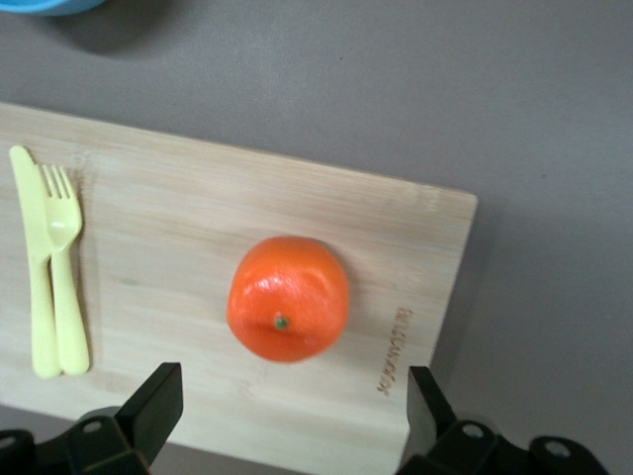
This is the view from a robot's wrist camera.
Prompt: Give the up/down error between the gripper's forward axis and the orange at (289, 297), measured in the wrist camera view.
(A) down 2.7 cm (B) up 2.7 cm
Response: B

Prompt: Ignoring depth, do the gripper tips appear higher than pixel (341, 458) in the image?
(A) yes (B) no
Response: A

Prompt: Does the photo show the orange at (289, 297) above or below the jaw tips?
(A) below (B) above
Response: B

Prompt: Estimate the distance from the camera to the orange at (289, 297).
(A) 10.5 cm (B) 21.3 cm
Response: B

